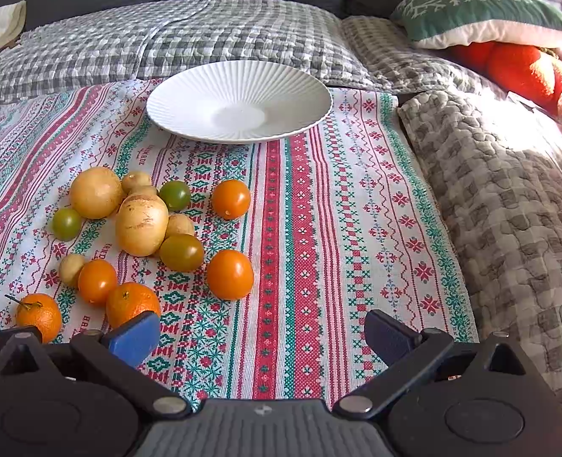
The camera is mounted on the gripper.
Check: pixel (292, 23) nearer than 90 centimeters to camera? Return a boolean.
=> true
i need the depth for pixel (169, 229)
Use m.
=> 0.230
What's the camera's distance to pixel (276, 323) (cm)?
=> 20.6
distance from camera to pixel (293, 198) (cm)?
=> 28.6
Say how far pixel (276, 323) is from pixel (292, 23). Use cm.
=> 59.4
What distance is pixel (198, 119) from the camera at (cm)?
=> 34.3
